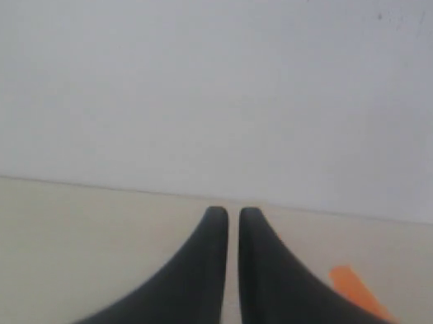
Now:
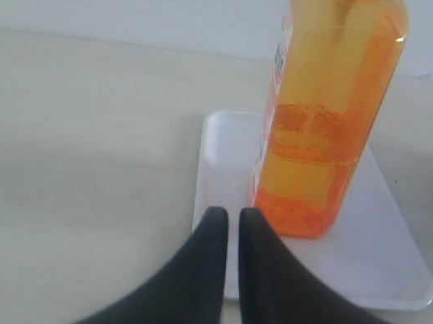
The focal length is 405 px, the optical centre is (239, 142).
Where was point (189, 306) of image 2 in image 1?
on the gripper
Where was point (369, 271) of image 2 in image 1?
out of view
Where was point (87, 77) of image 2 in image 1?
[74, 262]
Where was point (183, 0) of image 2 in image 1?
[187, 153]
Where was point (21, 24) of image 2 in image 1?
[17, 172]
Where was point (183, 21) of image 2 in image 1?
[188, 171]
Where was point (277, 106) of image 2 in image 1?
out of view
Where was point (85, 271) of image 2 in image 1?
out of view
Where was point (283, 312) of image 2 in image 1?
on the gripper
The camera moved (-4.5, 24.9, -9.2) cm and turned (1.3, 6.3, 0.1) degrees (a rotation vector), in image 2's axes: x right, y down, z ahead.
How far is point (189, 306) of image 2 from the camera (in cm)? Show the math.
Match in image 1: it moves with the camera, so can't triangulate
Depth by eye ≈ 6.5 cm
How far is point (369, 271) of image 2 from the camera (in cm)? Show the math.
Match in image 1: out of view, so can't triangulate
Depth by eye ≈ 34.6 cm
